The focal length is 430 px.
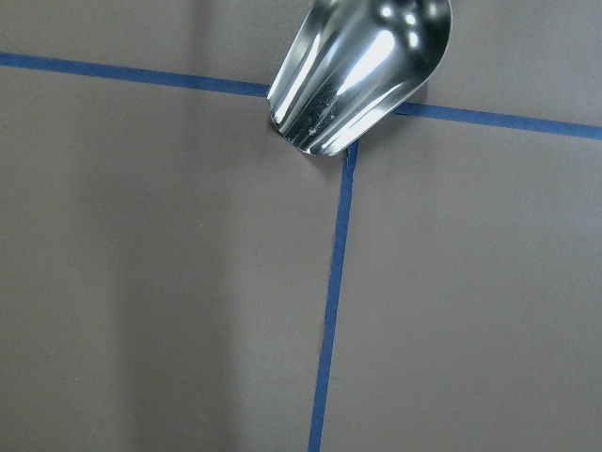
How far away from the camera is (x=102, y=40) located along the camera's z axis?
33.5 centimetres

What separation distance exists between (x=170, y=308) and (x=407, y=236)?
0.20m

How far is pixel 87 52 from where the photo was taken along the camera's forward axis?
33.6 cm

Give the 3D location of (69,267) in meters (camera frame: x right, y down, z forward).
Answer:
(-0.187, 0.035, 0.348)

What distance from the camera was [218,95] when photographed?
0.34 m

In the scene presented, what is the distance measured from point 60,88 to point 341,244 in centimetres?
25.2

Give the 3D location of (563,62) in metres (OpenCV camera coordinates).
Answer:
(0.208, -0.129, 0.345)

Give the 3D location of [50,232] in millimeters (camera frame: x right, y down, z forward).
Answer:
(-200, 6, 346)

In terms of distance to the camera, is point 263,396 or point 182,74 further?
point 263,396

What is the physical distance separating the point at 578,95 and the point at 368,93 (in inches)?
6.90

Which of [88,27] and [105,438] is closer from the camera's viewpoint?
[88,27]

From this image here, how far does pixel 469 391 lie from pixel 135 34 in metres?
0.39

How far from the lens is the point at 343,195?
34.9cm

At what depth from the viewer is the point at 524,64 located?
34.4cm

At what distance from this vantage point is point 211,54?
338 mm

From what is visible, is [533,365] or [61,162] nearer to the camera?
[61,162]

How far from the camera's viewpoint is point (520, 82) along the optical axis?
1.133 ft

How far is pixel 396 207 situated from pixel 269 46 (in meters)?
0.16

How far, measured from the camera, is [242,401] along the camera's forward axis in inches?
14.20

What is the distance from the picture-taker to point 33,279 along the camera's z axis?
34.8 cm

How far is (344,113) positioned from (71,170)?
0.716 ft
